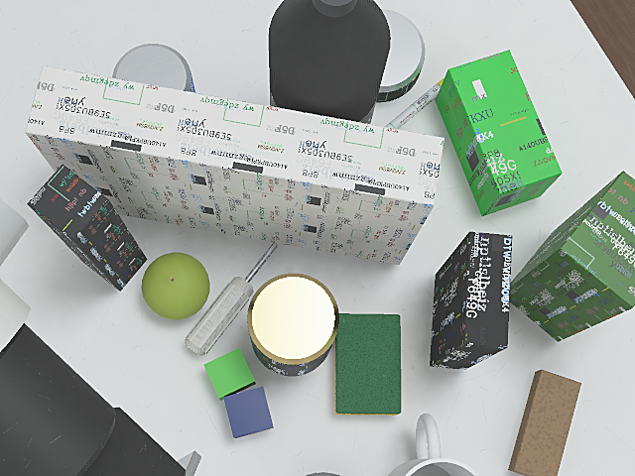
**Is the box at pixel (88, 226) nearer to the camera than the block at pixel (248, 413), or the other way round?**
box

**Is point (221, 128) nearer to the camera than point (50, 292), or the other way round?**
point (221, 128)

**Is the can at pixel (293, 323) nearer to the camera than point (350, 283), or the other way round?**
can at pixel (293, 323)

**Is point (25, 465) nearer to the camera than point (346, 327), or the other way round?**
point (25, 465)

